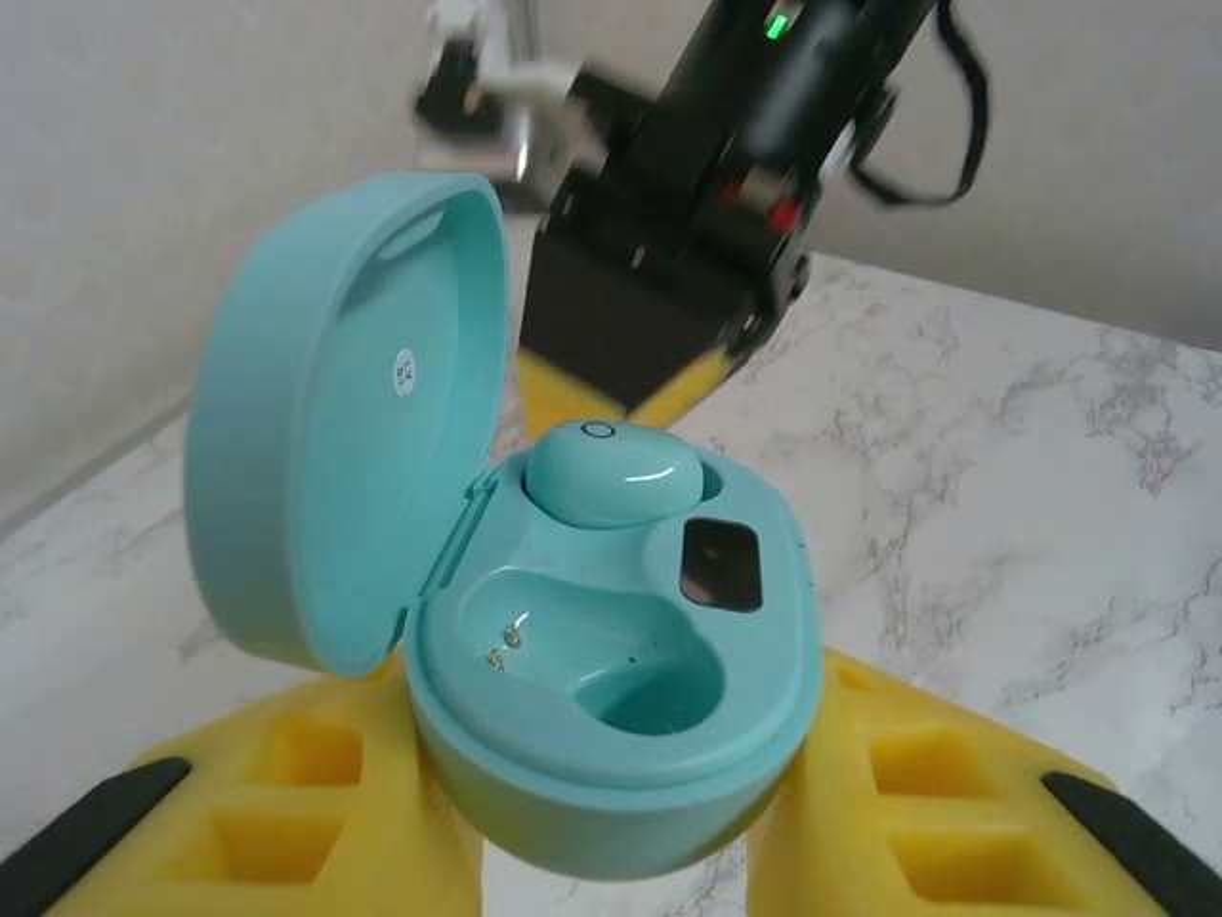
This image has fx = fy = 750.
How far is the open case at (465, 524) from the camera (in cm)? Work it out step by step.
Physical size ~ 6.0 cm
Endpoints: (234, 278), (745, 823)
Size in the image = sqrt((745 - 234)**2 + (823 - 278)**2) = 747 px
Depth = focal length * physical size / size in the image = 750 * 6.0 / 747 = 6.0 cm
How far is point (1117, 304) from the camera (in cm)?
64.0
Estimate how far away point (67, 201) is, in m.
0.455
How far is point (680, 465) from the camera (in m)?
0.098
